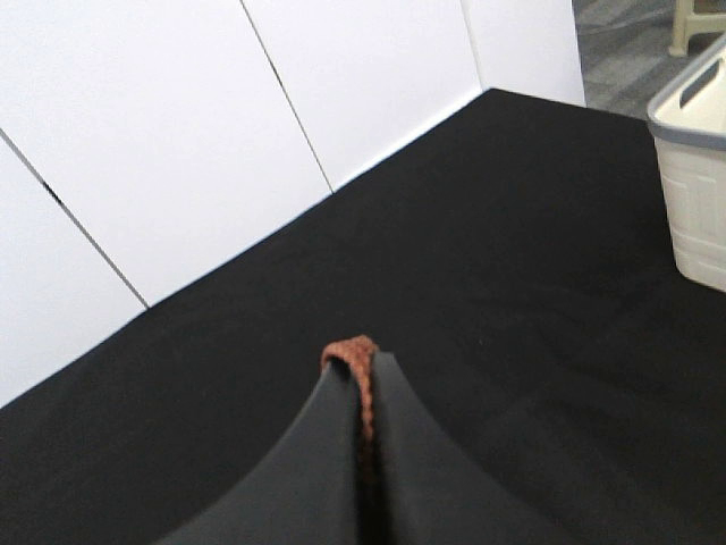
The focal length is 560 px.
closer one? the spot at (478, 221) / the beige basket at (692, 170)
The beige basket at (692, 170).
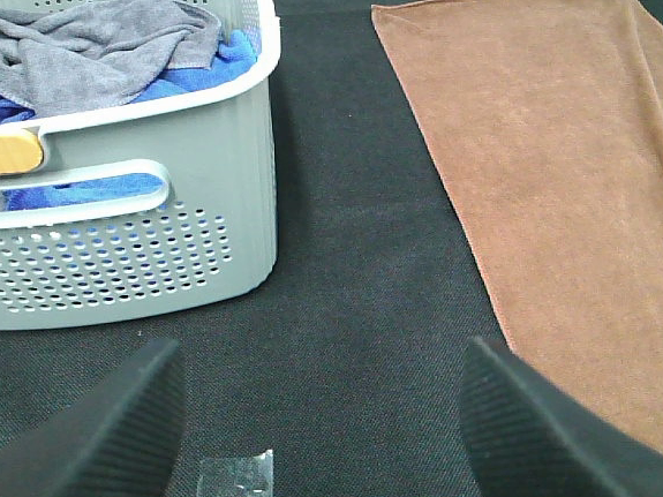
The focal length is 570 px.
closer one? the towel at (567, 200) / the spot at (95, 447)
The spot at (95, 447).
